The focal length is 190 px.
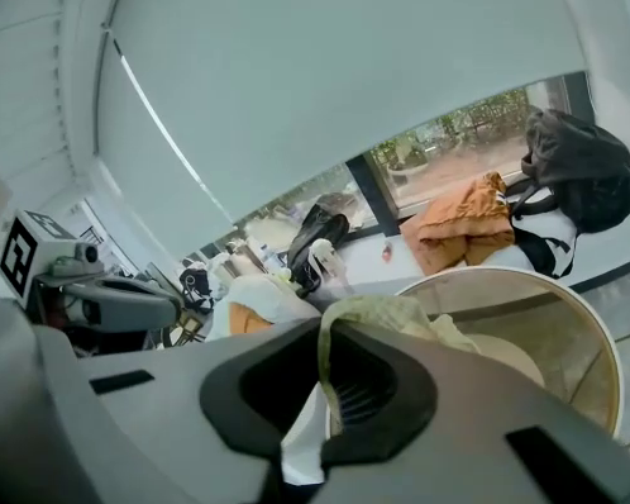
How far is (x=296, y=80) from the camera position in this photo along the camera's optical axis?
1.572 ft

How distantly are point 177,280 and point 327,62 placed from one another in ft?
9.158

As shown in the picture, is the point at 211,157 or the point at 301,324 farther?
the point at 211,157

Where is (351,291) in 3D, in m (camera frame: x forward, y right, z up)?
(0.803, 0.151, -0.170)

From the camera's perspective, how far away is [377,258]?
2.567 feet

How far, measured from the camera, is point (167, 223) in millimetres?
1593

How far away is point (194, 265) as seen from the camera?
1.862 meters

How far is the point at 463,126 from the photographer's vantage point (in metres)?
0.564

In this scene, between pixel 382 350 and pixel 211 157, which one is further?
pixel 211 157

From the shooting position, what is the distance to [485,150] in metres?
0.580

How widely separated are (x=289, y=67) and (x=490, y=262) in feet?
2.882

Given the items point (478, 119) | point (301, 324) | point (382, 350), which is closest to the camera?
point (382, 350)

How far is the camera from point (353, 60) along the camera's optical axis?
0.385 m

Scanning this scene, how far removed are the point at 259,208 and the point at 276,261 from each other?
33.9 centimetres

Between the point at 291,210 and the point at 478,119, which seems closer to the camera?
the point at 478,119

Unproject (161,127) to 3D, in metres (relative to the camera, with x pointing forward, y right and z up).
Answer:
(0.820, -0.922, 0.694)

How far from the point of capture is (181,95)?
64.1cm

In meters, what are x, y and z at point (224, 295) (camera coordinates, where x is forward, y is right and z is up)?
(1.343, -0.656, -0.326)

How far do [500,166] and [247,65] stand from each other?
1.104 m

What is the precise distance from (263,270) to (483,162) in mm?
1339

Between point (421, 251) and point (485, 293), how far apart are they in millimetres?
252

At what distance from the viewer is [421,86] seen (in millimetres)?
371

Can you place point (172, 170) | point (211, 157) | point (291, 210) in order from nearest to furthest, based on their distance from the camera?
point (211, 157), point (172, 170), point (291, 210)
